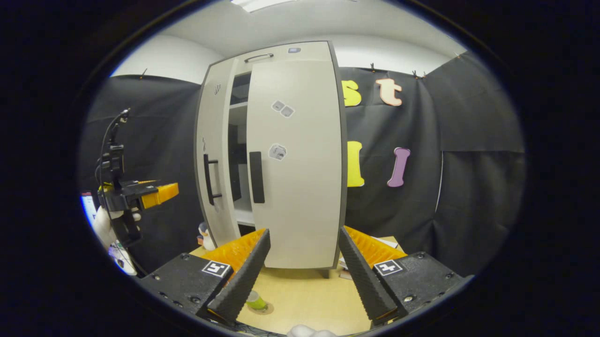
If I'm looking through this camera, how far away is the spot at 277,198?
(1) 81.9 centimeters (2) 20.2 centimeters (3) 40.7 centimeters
3

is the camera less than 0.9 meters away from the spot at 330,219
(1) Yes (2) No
1

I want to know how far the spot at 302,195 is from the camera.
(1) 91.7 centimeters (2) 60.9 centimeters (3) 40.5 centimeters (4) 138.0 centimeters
3

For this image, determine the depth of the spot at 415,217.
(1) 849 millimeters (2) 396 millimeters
1

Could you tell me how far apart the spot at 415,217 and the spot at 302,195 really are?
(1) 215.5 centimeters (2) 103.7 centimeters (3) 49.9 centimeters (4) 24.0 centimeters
2

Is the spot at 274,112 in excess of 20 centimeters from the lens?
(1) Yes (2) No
1

